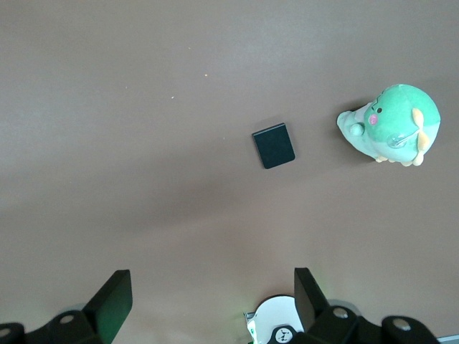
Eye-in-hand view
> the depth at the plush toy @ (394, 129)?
I'd say 42.0 centimeters.
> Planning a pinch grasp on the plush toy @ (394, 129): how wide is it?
That'd be about 15.7 centimeters.
